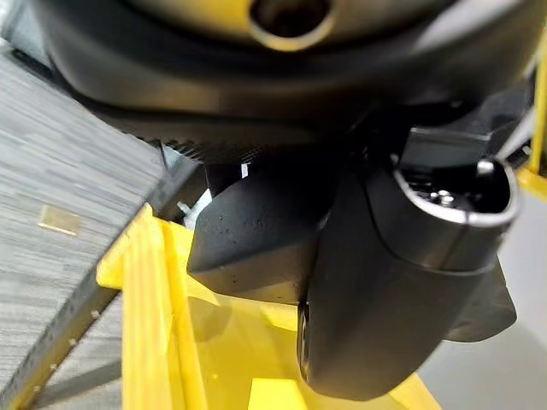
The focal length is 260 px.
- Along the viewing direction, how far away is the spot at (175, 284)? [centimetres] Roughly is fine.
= 17
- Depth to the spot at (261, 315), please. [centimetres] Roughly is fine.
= 20
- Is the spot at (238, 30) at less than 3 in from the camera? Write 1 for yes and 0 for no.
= 1
